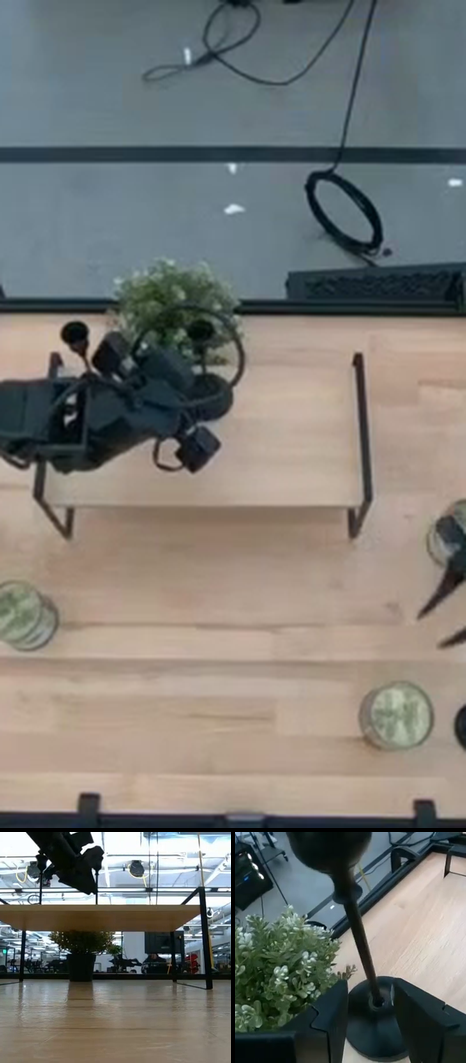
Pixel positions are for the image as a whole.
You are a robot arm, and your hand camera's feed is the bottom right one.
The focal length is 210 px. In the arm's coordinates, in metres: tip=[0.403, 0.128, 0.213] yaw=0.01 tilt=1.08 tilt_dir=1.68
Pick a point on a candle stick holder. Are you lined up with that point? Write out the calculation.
Candle stick holder: pixel (363, 959)
Where the gripper would land, going straight down: (368, 985)
Gap right in the picture ≈ -0.001 m
Gap up in the picture ≈ 0.009 m
Picture right, in the arm's axes = (cos(yaw), sin(yaw)) = (cos(0.01), sin(0.01)) = (1.000, 0.010)
Picture up, in the arm's axes = (-sin(yaw), cos(yaw)) = (-0.010, 1.000)
Move = gap right × picture right + gap up × picture up = -0.001 × (1.000, 0.010) + 0.009 × (-0.010, 1.000) = (-0.001, 0.009) m
Target = tip + move = (0.403, 0.128) + (-0.001, 0.009) = (0.402, 0.137) m
Distance to move = √((-0.001)² + 0.009²) = 0.009 m
Lined up (within 0.02 m)? 0.009 < 0.02, so yes
